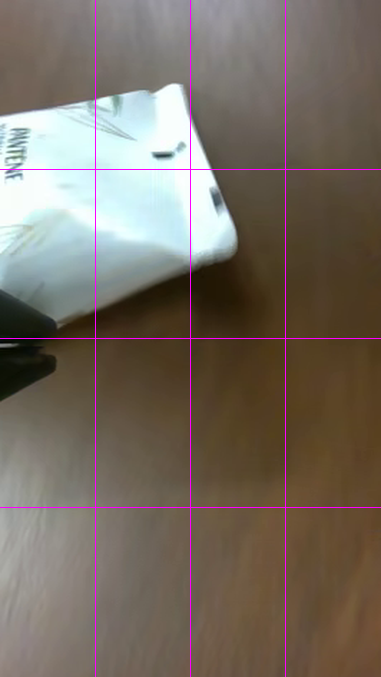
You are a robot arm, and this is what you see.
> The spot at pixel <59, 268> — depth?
14.0 cm
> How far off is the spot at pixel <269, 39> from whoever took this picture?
13.2 cm
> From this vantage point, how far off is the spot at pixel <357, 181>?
12.0 cm
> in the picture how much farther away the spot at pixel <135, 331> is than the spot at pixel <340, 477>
2.0 cm
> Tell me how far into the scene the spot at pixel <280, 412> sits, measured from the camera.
11.9 cm
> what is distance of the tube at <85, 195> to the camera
14.2 cm
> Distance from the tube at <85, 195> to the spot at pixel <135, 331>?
4.5 cm
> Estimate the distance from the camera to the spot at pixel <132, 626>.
12.3 cm
